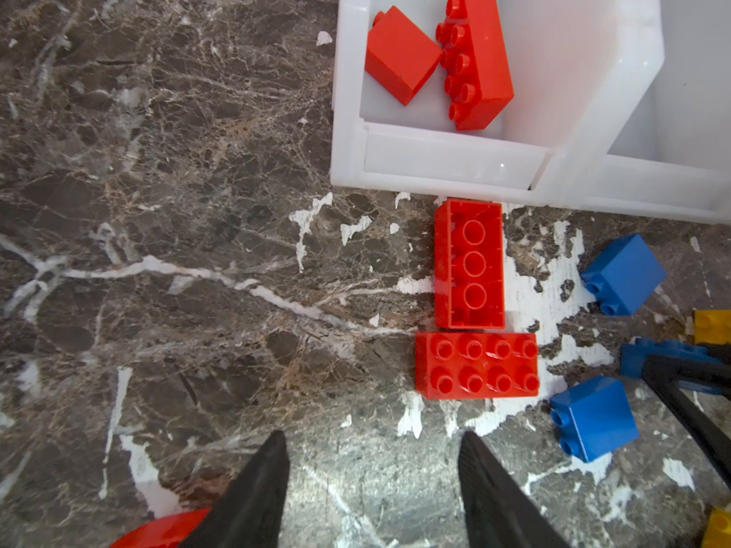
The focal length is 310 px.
Question: How far away does point (218,394) sit from the point where this was shot?
A. 11.1 cm B. 7.8 cm C. 15.8 cm
Answer: C

Question: For this image, determine the depth of point (578,56).
A. 29.6 cm B. 14.0 cm
Answer: B

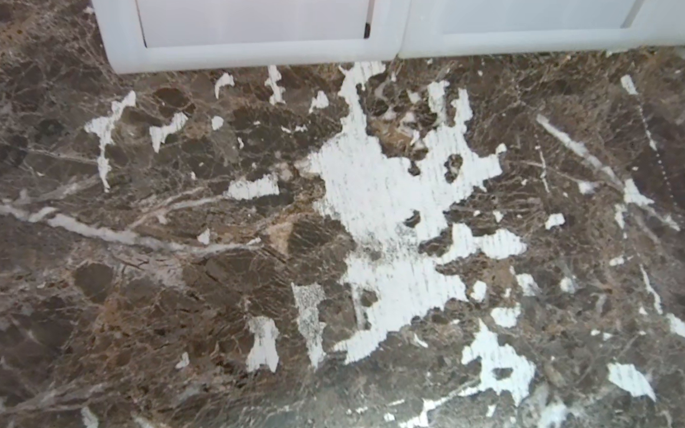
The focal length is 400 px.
Question: How far away does point (580,153) sit from the point where this was shot?
A. 6.2 cm B. 3.2 cm C. 23.2 cm D. 12.0 cm
Answer: C

Question: For this image, determine the depth of point (48,359).
A. 15.0 cm B. 25.3 cm
Answer: A

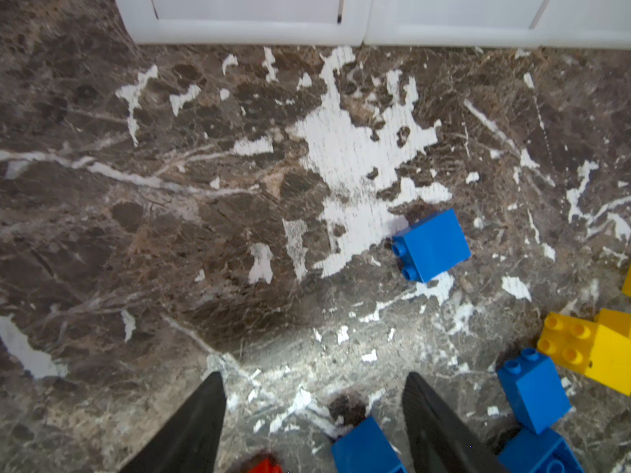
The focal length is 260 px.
Question: How far away does point (139,131) sit from the point where this was shot?
A. 15.3 cm B. 22.2 cm
Answer: A

Question: For this image, determine the depth of point (86,79).
A. 14.9 cm B. 10.4 cm
Answer: A

